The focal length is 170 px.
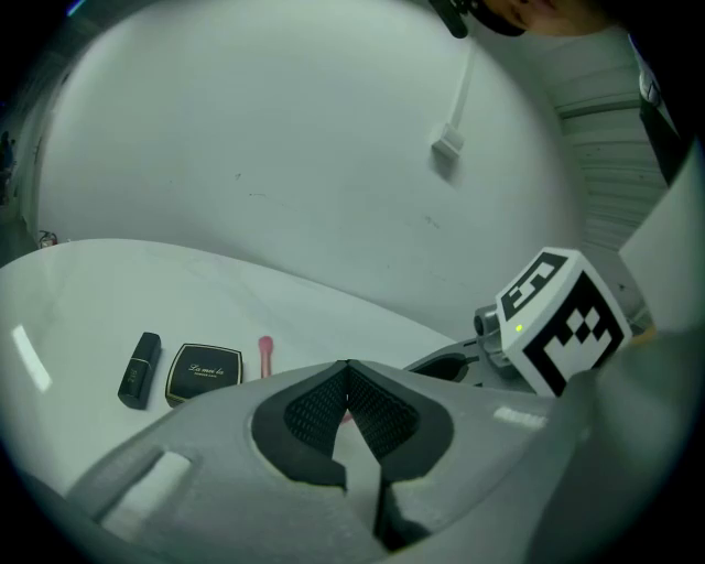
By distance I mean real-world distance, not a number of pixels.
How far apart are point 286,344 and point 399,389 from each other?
192mm

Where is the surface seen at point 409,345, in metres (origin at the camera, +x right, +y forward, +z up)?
(0.131, 0.356, -0.150)

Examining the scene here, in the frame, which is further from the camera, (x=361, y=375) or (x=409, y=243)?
(x=409, y=243)

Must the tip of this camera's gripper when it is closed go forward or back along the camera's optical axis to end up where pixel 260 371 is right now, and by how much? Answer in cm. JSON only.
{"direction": "forward", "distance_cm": 4.8}

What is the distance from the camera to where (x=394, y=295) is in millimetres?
546

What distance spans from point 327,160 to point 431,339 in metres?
0.577

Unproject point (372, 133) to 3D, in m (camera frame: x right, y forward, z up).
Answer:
(0.059, 0.378, 0.414)

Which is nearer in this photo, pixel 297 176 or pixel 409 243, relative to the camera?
pixel 297 176

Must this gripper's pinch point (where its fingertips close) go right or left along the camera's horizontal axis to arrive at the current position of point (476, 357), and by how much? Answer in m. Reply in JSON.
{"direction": "right", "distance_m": 0.092}

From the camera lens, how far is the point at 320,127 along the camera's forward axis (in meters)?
0.352

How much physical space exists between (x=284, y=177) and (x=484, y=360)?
518mm

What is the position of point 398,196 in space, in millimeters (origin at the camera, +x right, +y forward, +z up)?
(136, 448, 245)

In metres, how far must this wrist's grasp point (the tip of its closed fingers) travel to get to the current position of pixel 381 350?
0.207

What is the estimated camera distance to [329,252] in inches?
18.41

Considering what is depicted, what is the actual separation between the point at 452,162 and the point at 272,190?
567 mm

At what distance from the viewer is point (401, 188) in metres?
0.442

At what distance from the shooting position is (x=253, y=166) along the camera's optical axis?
0.358 meters

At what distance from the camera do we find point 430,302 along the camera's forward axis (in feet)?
1.913

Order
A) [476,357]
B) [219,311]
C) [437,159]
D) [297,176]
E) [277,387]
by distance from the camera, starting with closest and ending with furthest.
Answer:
[277,387], [476,357], [219,311], [297,176], [437,159]

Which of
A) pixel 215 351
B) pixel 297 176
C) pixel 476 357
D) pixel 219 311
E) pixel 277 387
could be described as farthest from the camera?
pixel 297 176

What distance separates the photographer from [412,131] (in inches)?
15.25

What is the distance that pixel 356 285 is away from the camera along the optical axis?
0.512 meters

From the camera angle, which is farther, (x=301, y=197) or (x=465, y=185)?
(x=465, y=185)

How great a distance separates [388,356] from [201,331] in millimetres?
295

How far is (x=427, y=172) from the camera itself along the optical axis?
436 mm

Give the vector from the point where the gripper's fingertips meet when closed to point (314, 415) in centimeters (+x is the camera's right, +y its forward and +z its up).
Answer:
(-2.6, -4.4, -1.2)

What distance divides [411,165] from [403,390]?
55.2 centimetres
